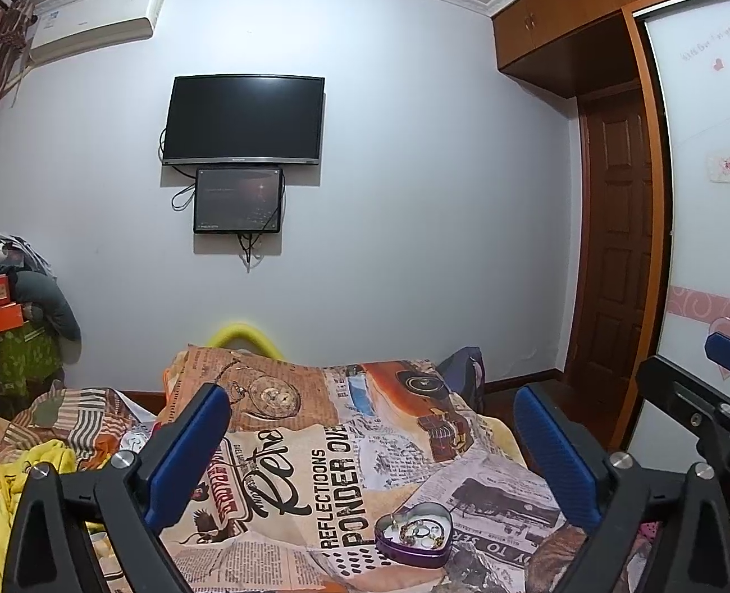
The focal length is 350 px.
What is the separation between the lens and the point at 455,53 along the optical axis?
5.222 ft

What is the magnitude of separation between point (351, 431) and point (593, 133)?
2.30 metres

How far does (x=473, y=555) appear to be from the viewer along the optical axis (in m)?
0.32

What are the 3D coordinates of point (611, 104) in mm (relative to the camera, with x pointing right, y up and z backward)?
(1553, 1209, -1509)

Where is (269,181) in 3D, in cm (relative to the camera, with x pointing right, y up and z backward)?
(-41.9, 49.7, -140.8)

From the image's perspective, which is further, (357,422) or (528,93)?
(528,93)

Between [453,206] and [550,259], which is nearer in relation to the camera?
[453,206]

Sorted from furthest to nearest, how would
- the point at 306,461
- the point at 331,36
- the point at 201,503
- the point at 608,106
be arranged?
the point at 608,106 > the point at 331,36 > the point at 306,461 > the point at 201,503

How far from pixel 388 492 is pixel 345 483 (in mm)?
70

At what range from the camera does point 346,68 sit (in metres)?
1.46

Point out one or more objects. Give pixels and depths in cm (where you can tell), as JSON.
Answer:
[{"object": "bed", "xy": [372, 489], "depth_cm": 47.4}, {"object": "smaller screen", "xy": [238, 201], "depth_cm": 138.5}, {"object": "dark door", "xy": [619, 242], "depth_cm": 164.8}, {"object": "wooden wardrobe", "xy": [569, 23], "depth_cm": 104.7}, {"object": "air conditioner", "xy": [97, 20]}, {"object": "TV", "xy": [244, 119], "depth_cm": 132.3}]

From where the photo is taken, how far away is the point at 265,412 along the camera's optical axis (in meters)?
0.72

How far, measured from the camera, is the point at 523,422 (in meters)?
0.10

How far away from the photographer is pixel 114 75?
1.12 meters

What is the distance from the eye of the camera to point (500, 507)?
1.333 feet

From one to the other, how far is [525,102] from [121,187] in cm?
234.5

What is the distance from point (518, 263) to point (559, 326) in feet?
2.10

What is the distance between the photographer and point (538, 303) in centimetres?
205.3
